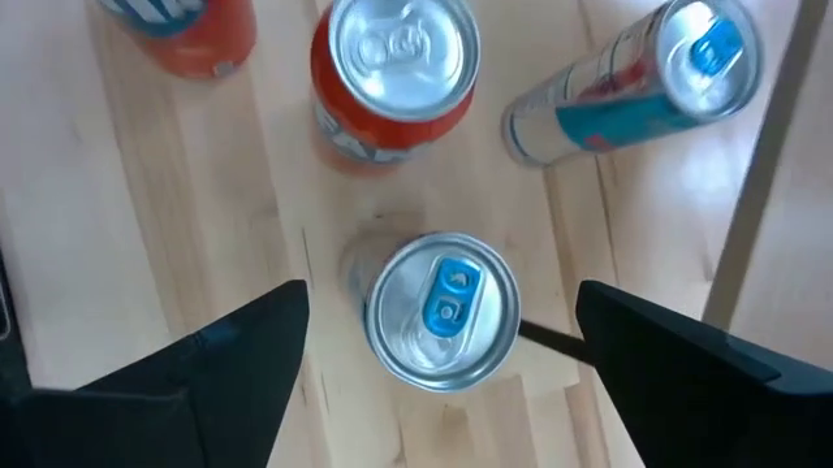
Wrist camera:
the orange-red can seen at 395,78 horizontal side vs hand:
Left
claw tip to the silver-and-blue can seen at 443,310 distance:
0.028 metres
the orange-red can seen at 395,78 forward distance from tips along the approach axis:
0.058 metres
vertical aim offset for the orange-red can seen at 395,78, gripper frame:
0.053 metres up
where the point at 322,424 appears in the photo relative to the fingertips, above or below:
Below
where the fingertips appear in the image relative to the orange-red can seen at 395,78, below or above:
Below
